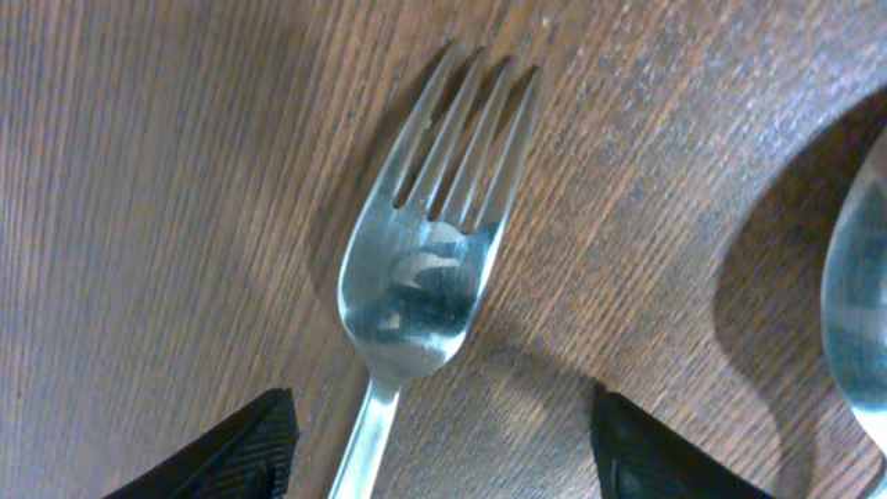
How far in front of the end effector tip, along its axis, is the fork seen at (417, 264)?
The fork seen at (417, 264) is 1.5 centimetres ahead.

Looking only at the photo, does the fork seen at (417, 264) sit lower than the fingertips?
No.

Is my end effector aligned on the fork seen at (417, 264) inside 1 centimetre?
no

